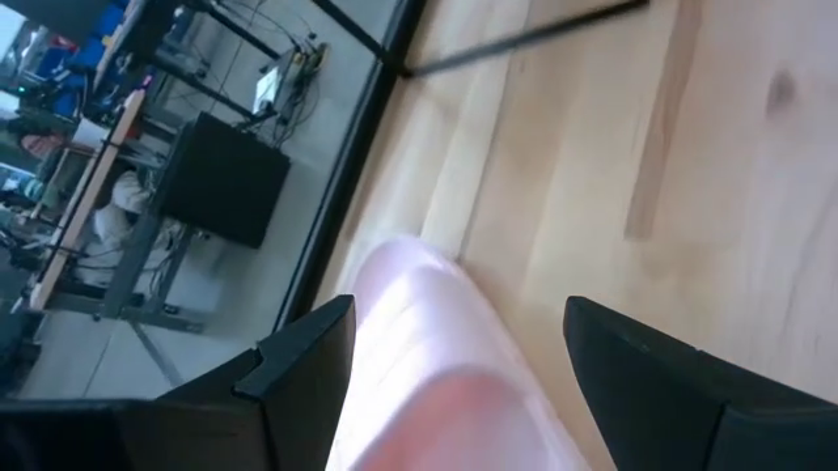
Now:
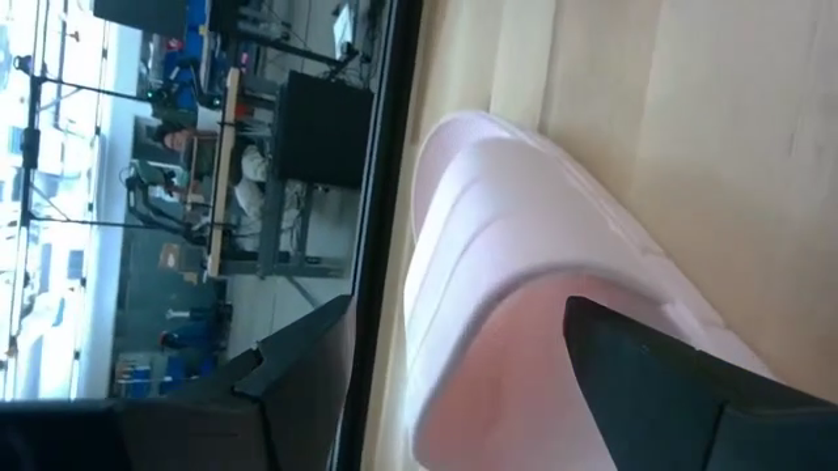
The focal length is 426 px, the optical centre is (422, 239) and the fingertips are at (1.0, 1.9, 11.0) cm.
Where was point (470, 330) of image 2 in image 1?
[406, 405]
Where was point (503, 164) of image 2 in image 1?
[438, 289]
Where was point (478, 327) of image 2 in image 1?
[412, 404]
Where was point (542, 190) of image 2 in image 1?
[463, 314]
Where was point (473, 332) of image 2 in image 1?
[407, 408]
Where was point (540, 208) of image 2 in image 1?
[461, 327]
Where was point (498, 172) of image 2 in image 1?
[433, 296]
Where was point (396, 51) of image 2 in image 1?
[350, 159]
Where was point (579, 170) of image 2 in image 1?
[483, 300]
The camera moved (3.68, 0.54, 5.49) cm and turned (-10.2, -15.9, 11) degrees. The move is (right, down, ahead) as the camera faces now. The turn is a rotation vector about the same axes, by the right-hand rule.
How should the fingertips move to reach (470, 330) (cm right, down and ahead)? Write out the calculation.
Match in image 1: (406, 405)
Lens distortion: small
Without the rotation = (406, 405) rotated by (10.2, 15.9, -11) degrees = (548, 316)
Shift in x = 548 - 470 = 78 px
Pixels from centre = 548 - 422 = 126 px
Depth = (focal length * move right - pixels from centre * move ahead) / shift = (426 * 3.68 - 126 * 5.49) / 78 = (1567.68 - 691.74) / 78 = 875.94 / 78 = 11.2 cm
Right of the camera = (x - centre x) * depth / focal length = (470 - 422) * 11.2 / 426 = 1.3 cm
Down from the camera = (y - centre y) * depth / focal length = (330 - 239) * 11.2 / 426 = 2.4 cm
Offset = (right, down, depth) - fingertips = (1.3, 2.4, 11.2) - (1.0, 1.9, 11.0) = (0.3, 0.5, 0.2) cm
Would closing now pinch that exact spot? yes
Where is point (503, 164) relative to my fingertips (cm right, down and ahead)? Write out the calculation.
Match in image 1: (438, 289)
Lens distortion: small
Without the rotation = (438, 289) rotated by (10.2, 15.9, -11) degrees = (562, 198)
Shift in x = 562 - 503 = 59 px
Pixels from centre = 562 - 422 = 140 px
Depth = (focal length * move right - pixels from centre * move ahead) / shift = (426 * 3.68 - 140 * 5.49) / 59 = (1567.68 - 768.6) / 59 = 799.08 / 59 = 13.5 cm
Right of the camera = (x - centre x) * depth / focal length = (503 - 422) * 13.5 / 426 = 2.6 cm
Down from the camera = (y - centre y) * depth / focal length = (164 - 239) * 13.5 / 426 = -2.4 cm
Offset = (right, down, depth) - fingertips = (2.6, -2.4, 13.5) - (1.0, 1.9, 11.0) = (1.6, -4.3, 2.5) cm
Would closing now pinch that exact spot? no
